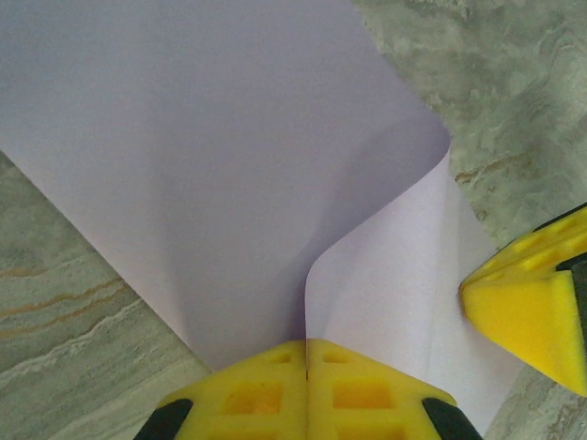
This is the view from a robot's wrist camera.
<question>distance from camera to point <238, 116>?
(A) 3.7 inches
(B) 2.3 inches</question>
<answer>(A) 3.7 inches</answer>
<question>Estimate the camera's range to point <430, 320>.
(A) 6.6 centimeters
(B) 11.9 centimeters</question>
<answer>(B) 11.9 centimeters</answer>
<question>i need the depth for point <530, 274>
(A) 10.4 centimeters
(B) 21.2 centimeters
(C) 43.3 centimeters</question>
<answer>(A) 10.4 centimeters</answer>
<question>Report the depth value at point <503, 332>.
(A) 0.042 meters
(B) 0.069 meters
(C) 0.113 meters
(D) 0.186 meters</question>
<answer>(C) 0.113 meters</answer>
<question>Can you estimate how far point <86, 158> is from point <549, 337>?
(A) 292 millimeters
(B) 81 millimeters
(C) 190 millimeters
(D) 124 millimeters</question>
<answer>(D) 124 millimeters</answer>
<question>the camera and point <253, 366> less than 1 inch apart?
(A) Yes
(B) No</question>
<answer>(B) No</answer>
